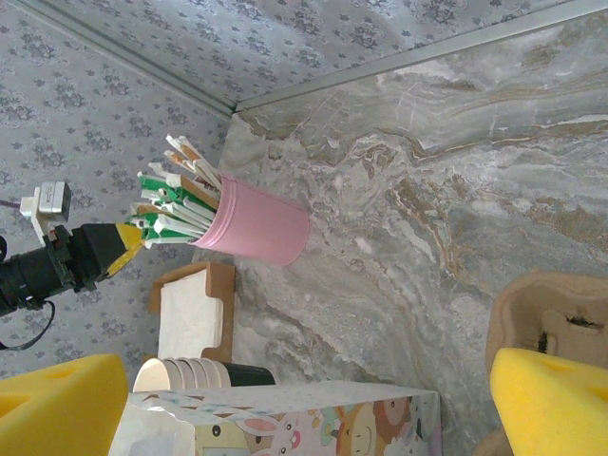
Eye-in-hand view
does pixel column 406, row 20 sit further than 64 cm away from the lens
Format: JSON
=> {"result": false}
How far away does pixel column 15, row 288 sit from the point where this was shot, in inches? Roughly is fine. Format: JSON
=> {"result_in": 15}
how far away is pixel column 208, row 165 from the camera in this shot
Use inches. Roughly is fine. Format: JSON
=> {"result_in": 18}
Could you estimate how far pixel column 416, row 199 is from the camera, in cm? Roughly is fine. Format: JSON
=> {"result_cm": 44}
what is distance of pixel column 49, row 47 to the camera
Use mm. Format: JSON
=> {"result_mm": 643}
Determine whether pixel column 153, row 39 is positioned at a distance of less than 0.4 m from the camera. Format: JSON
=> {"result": false}
